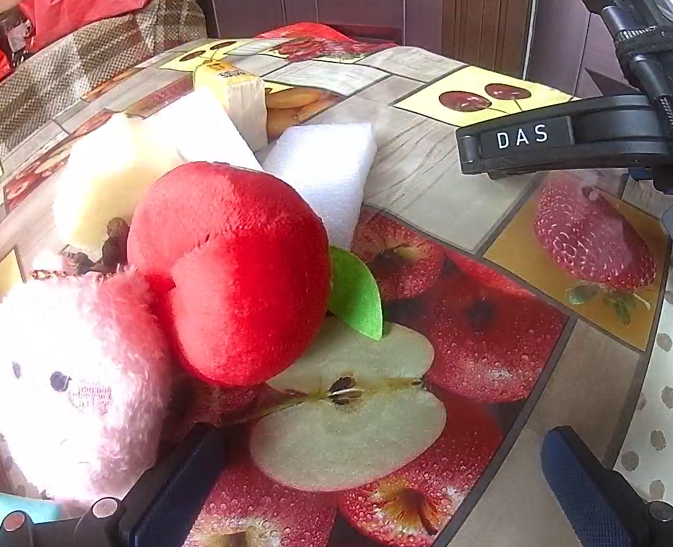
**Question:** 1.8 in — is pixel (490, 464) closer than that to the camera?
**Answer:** no

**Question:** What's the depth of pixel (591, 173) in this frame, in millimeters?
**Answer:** about 187 mm

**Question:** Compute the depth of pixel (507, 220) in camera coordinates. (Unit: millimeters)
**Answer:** about 164 mm

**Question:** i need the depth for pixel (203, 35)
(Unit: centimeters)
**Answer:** about 64.7 cm

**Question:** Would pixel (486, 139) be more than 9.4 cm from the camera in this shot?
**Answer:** yes

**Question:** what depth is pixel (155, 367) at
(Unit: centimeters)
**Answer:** about 9.0 cm

